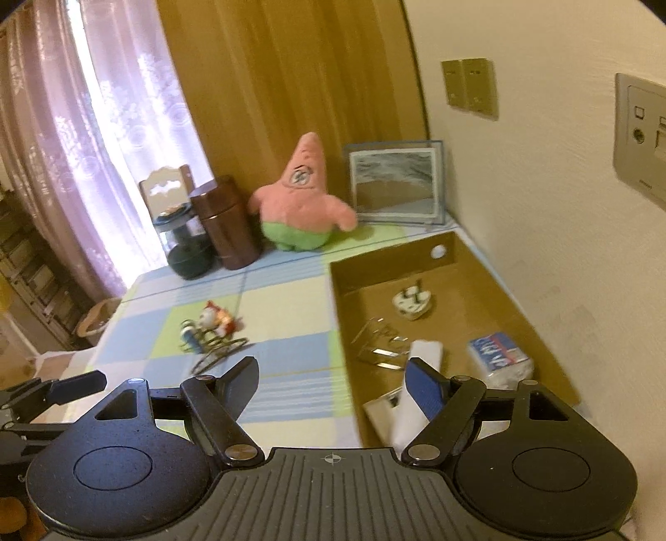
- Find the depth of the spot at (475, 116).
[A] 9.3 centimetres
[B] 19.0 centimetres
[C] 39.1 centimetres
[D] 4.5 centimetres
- C
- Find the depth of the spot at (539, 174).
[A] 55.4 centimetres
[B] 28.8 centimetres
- B
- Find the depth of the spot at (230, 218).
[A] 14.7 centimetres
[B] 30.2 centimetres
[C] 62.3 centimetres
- C
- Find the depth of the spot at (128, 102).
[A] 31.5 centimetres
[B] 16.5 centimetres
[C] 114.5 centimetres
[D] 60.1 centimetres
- C
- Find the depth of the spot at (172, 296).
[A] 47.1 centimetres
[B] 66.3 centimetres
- B
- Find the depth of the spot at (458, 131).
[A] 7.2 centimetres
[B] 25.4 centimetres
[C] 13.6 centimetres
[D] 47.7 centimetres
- D
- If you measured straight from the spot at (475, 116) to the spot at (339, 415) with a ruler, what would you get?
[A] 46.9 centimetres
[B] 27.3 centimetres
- A
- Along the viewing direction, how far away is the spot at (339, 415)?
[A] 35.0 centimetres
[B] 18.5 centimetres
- A
